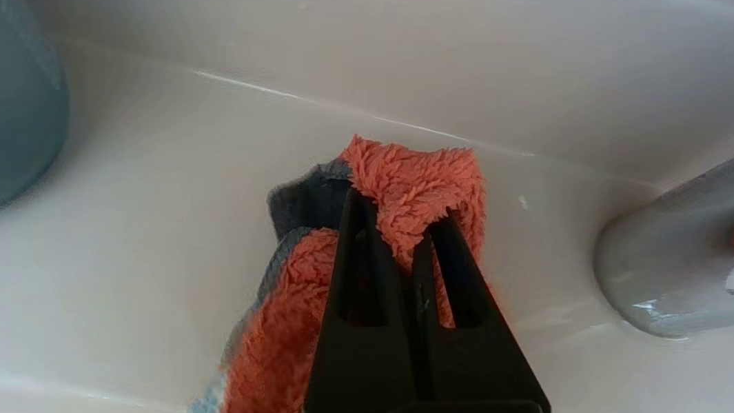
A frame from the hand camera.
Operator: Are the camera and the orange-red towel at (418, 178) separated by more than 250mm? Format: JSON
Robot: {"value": false}
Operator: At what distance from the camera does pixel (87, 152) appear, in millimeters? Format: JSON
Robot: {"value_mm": 165}
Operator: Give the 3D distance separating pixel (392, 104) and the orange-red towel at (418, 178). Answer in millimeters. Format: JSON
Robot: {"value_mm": 72}
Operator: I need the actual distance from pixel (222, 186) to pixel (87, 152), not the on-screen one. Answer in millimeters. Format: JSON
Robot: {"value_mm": 52}
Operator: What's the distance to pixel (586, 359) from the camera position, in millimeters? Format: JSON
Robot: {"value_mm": 171}
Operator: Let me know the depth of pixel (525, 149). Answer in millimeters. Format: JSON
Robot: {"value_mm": 198}
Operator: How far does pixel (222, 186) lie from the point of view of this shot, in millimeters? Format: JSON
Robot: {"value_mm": 171}
